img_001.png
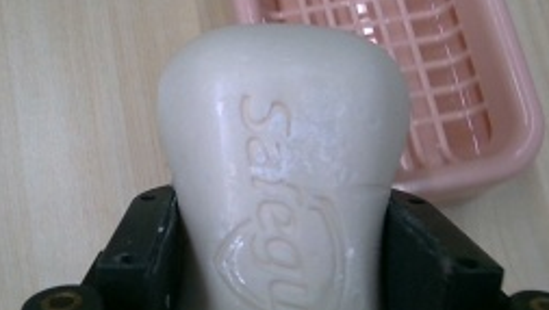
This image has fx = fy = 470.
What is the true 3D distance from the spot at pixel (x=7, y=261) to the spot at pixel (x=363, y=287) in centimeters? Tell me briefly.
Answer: 14.1 cm
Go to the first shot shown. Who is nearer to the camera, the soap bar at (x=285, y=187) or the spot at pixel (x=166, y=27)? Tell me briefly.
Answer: The nearer one is the soap bar at (x=285, y=187).
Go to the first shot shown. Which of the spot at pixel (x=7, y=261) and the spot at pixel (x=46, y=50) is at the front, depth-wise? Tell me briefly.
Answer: The nearer one is the spot at pixel (x=7, y=261).
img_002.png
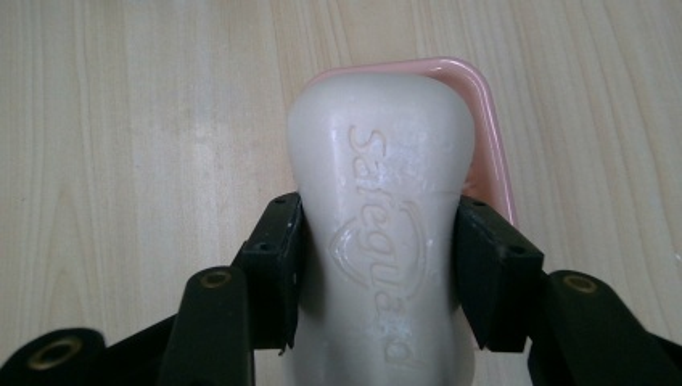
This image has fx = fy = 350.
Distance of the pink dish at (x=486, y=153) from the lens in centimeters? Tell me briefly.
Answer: I'd say 14.7 cm.
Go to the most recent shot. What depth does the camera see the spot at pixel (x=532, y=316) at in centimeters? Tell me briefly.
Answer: The camera is 6.6 cm from the spot at pixel (x=532, y=316).
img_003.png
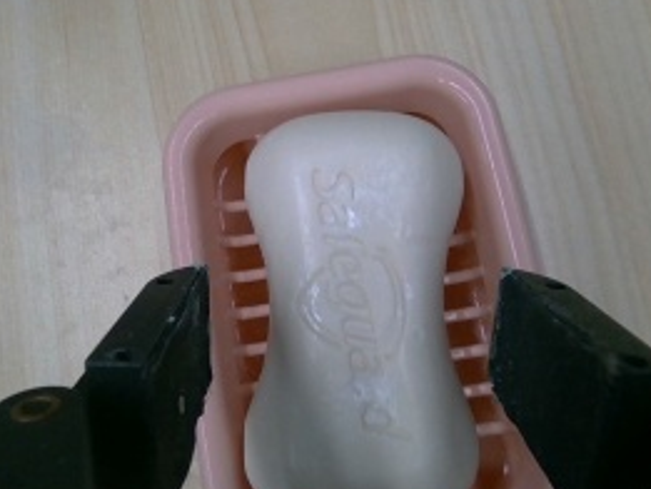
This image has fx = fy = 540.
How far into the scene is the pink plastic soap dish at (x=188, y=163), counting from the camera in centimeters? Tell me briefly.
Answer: I'd estimate 13.5 cm.
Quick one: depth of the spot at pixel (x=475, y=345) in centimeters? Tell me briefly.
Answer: The depth is 14.3 cm.
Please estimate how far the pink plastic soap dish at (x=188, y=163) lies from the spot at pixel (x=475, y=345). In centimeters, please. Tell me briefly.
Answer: Somewhere around 8.7 cm.
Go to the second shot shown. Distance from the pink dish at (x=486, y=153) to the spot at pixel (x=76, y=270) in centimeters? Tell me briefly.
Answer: Approximately 20.4 cm.
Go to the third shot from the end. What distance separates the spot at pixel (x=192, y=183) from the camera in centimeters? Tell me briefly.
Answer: That's 7.7 cm.
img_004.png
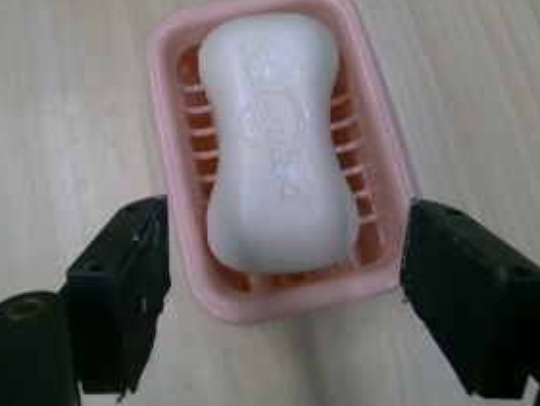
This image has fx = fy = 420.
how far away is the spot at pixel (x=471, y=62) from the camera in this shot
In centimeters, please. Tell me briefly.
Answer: About 19.4 cm.
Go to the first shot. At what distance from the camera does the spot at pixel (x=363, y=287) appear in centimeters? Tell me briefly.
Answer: About 7.5 cm from the camera.
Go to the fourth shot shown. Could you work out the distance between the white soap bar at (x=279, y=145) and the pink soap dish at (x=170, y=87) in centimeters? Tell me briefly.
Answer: I'd say 5.1 cm.
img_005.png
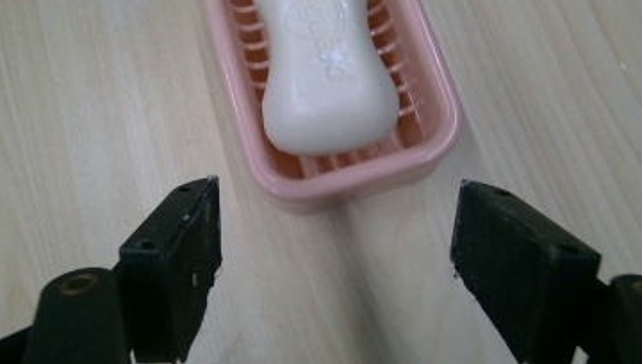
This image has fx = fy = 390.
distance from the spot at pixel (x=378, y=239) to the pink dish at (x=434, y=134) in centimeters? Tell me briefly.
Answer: Around 5.2 cm, point to point.
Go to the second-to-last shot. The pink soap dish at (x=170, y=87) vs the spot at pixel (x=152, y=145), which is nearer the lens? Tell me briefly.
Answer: The pink soap dish at (x=170, y=87) sits closer.
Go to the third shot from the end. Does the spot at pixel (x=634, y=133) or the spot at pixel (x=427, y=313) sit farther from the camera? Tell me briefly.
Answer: The spot at pixel (x=634, y=133), I'd say.
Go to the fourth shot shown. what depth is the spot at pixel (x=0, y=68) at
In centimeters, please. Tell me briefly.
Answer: It's roughly 19.1 cm from the lens.
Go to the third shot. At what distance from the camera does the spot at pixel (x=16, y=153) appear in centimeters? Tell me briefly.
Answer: 17.2 cm.
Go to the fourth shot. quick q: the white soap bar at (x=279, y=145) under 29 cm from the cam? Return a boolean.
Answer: True
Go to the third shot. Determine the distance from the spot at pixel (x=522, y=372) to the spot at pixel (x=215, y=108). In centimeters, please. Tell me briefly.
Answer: approx 9.4 cm
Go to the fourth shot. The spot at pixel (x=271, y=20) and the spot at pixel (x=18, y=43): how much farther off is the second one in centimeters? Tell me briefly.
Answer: by 4.8 cm
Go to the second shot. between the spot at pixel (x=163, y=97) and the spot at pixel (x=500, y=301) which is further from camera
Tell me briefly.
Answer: That's the spot at pixel (x=163, y=97).
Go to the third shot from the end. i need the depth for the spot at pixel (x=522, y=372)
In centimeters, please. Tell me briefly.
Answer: That's 8.8 cm.
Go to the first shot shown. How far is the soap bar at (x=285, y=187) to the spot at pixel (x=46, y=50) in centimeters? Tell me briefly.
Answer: Around 15.2 cm.
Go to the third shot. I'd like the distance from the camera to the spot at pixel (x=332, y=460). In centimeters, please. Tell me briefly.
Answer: 10.9 cm from the camera.
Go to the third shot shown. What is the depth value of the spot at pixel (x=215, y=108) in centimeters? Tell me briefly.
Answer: 13.6 cm or so.
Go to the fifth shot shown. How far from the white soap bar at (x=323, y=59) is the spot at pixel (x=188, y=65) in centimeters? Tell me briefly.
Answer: I get 8.7 cm.
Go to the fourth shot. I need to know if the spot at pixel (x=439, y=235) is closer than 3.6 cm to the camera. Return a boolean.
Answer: False
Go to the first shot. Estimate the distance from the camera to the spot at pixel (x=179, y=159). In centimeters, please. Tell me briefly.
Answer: About 8.0 cm.
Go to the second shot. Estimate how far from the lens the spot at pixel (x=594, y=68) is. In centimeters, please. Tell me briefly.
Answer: It's roughly 18.6 cm from the lens.
